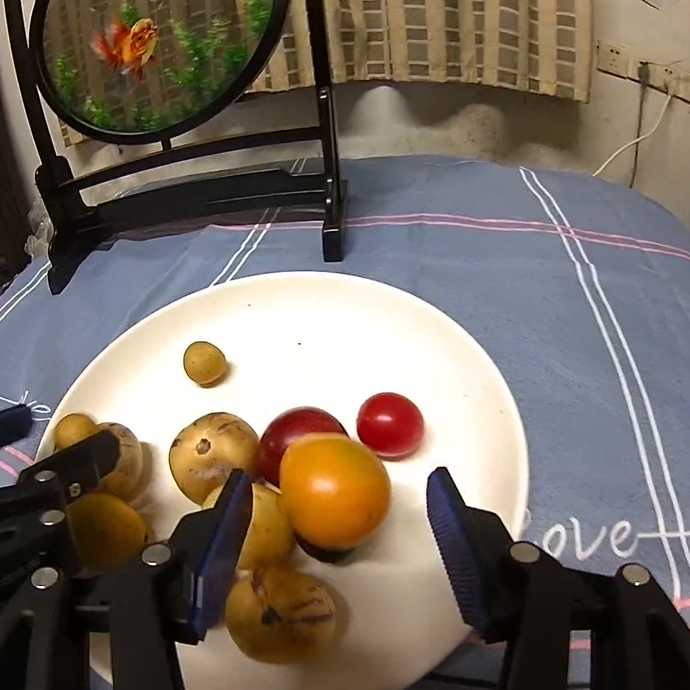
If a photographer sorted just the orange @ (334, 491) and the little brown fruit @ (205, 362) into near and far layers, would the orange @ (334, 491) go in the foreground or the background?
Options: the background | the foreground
the foreground

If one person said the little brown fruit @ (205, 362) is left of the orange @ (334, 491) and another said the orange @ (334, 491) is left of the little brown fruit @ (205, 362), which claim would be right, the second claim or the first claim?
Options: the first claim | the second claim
the first claim

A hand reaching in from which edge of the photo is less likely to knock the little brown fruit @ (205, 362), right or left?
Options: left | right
right

